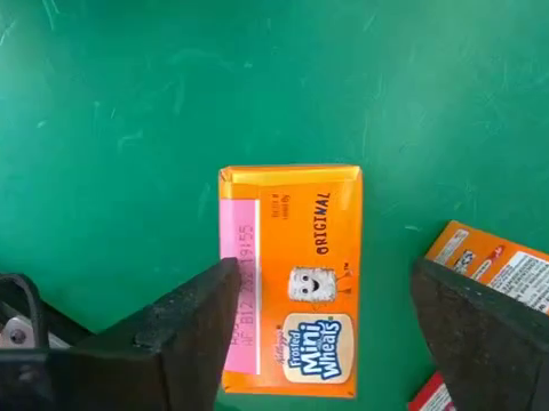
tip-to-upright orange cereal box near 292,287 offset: left by 0.4 inches / down by 0.2 inches / back by 0.0 inches
